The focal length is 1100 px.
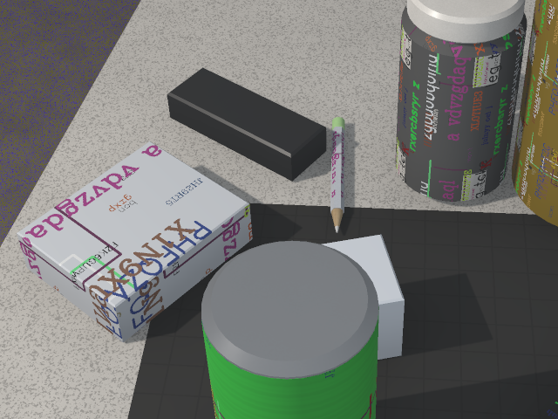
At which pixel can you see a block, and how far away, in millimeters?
[248,123], 635 millimeters

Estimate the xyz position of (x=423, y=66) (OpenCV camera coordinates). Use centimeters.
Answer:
(7.2, -7.1, 55.1)

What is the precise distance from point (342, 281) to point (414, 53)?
0.591ft

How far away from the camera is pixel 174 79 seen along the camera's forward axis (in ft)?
2.301

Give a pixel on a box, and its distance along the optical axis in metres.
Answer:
(136, 238), 0.562 metres

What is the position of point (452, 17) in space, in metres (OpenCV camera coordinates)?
(0.083, -0.091, 0.526)

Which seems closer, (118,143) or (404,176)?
(404,176)

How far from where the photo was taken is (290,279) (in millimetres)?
413

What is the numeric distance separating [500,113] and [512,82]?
0.017 meters

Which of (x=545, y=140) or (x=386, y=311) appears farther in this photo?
(x=545, y=140)

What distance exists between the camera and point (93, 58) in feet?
5.777

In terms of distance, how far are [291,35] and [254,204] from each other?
16.1 centimetres

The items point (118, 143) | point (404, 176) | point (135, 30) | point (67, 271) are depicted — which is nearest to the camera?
point (67, 271)

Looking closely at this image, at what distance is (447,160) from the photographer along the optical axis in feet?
1.916

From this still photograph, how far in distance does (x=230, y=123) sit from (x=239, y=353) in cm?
26.6

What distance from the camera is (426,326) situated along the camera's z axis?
550 millimetres

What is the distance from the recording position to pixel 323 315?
15.74 inches

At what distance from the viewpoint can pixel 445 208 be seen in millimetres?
609

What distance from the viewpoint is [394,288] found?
1.679 feet
